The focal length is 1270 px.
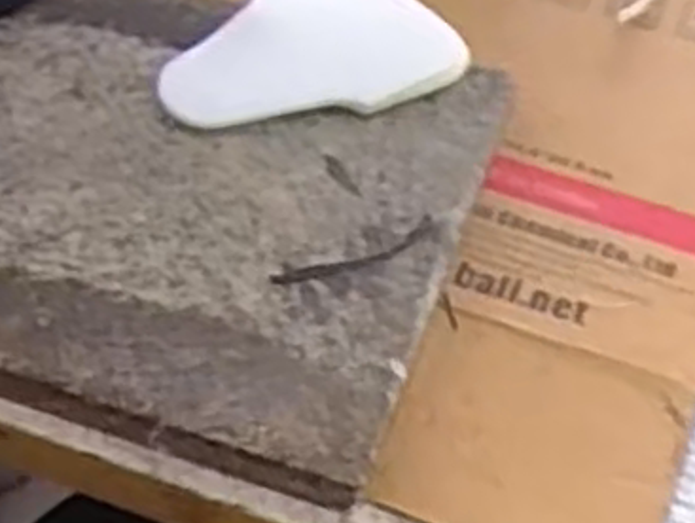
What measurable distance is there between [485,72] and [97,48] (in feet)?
0.727

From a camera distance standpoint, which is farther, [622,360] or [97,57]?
[97,57]

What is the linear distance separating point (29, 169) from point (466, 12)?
1.016ft

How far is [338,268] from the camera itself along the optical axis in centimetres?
63.1

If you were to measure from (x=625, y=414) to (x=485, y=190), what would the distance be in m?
0.150

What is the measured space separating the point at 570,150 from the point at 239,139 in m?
0.190

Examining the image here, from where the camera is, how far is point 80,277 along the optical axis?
61.7cm

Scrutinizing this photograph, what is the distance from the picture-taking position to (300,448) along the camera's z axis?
558 mm

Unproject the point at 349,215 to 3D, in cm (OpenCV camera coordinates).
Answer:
(0.1, -2.4, 65.9)

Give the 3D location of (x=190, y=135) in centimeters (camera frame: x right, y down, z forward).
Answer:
(-8.5, -6.8, 68.6)

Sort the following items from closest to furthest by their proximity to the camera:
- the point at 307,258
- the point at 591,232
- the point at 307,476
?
the point at 307,476
the point at 307,258
the point at 591,232

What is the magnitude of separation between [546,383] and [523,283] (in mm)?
64

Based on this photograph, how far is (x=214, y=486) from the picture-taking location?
57.5 cm

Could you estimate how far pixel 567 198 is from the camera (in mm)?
718

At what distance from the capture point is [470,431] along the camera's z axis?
60.3cm

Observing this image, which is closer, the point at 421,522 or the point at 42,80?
the point at 421,522

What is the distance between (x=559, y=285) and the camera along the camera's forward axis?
2.196 feet

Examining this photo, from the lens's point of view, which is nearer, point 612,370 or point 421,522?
point 421,522

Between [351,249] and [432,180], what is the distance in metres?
0.067

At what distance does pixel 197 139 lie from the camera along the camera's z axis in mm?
686

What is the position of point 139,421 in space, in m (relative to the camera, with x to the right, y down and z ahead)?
(-0.094, 0.072, 0.569)

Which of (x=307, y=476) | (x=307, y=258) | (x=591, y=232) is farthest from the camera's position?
(x=591, y=232)

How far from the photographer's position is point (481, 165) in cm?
70.0
